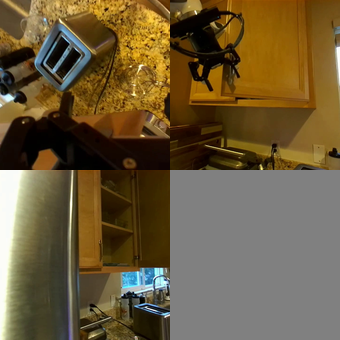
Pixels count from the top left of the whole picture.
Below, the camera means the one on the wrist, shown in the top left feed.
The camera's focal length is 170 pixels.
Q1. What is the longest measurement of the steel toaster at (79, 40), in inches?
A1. I'd guess 12.4 inches.

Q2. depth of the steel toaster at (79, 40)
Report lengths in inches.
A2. The depth is 21.9 inches.

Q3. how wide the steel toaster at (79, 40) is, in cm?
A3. Maybe 18.1 centimetres.

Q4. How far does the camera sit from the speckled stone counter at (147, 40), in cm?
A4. I'd estimate 64.4 centimetres.

